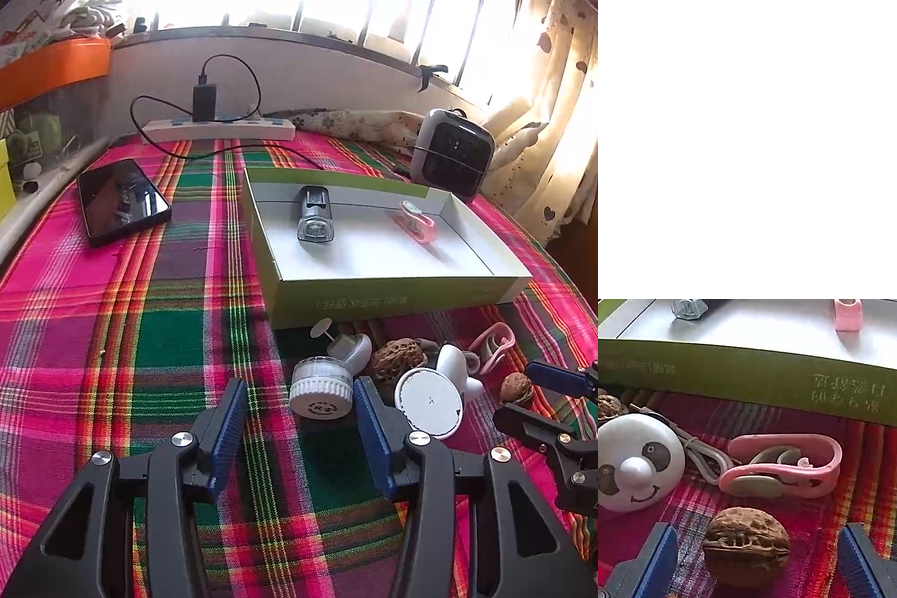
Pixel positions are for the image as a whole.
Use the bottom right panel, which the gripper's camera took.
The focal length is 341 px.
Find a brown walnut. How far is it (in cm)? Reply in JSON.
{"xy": [746, 555], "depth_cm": 10.8}
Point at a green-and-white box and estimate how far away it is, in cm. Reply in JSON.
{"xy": [746, 375], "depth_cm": 16.6}
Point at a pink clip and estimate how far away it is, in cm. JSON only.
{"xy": [785, 463], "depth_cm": 14.1}
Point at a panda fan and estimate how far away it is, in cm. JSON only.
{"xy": [633, 466], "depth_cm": 13.2}
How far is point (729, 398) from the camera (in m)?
0.182
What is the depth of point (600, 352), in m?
0.181
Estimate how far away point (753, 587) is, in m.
0.116
